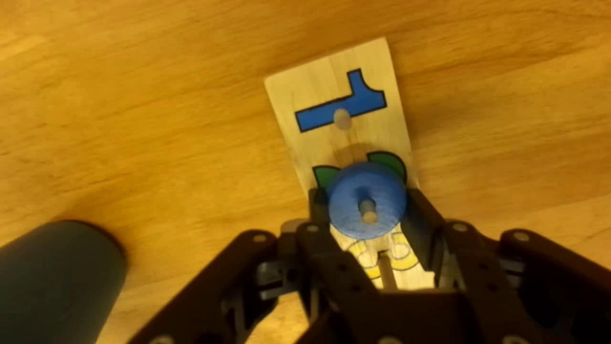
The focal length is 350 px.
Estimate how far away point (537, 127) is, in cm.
16.1
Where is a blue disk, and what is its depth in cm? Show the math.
Position in the image: (365, 180)
Edge pixels: (328, 203), (406, 198)
Apparent span = √((406 - 328)² + (203 - 198)²) = 78 px
Real span ≈ 3.4 cm
Depth = focal length × real span / apparent span = 350 × 3.4 / 78 = 15.3 cm
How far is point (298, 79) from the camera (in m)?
0.149
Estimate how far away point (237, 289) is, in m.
0.094
